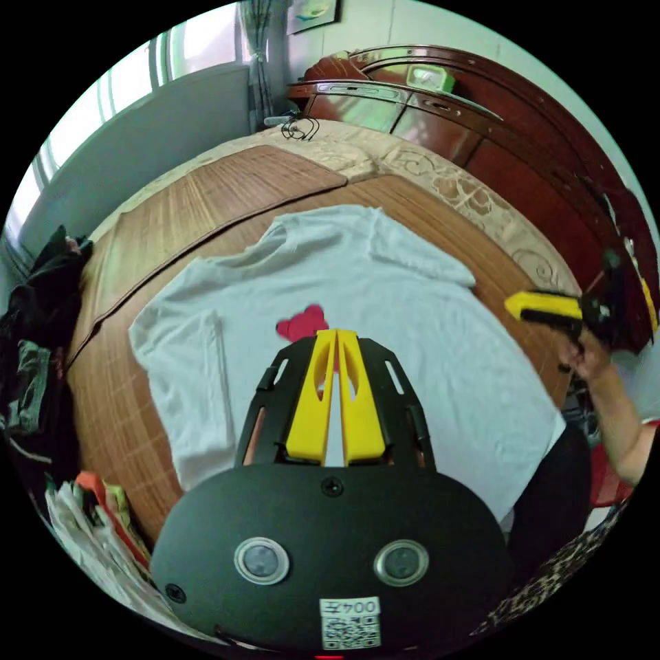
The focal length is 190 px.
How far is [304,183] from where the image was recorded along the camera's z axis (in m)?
0.482

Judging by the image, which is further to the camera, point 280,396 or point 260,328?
point 260,328

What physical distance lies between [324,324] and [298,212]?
1.000 ft

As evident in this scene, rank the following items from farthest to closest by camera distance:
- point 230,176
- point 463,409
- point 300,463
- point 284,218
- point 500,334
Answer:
point 230,176 > point 284,218 > point 500,334 > point 463,409 > point 300,463

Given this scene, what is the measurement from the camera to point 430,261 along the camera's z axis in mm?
357

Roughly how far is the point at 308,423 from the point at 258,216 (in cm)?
50.4

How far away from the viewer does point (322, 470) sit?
0.163 ft

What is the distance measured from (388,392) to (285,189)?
615 millimetres

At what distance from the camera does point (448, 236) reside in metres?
0.418

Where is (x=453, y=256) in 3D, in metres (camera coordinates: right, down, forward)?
(0.290, -0.193, 0.390)

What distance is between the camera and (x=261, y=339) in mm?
289

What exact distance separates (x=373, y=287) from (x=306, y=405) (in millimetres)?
294

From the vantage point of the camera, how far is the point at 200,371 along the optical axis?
0.862 ft

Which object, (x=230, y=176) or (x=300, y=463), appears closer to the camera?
(x=300, y=463)

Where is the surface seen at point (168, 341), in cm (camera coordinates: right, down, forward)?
(-30.1, 1.0, 27.6)

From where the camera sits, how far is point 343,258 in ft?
1.171

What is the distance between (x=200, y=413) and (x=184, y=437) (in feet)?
0.161

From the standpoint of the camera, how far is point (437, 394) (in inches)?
10.39

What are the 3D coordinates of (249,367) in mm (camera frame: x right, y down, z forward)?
(-126, 47, 272)

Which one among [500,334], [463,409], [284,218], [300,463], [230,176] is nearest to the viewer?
[300,463]

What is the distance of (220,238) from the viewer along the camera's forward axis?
1.226ft

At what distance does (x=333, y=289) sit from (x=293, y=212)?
0.875ft

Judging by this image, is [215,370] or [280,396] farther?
[215,370]
